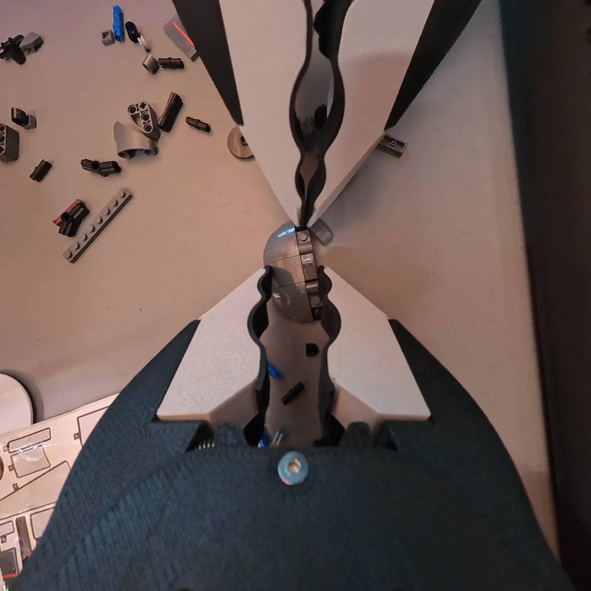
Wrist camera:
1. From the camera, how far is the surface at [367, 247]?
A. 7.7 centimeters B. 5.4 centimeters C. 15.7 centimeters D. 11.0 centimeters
C.
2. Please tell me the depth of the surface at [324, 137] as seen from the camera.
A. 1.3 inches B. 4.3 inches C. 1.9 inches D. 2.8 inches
B.
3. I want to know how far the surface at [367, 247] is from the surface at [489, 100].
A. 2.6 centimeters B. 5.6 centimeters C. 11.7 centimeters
C.
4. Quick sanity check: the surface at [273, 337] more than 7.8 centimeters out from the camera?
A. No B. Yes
B.
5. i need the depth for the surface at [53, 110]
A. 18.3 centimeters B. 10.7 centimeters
A.
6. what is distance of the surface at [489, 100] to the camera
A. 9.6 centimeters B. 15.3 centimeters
B.
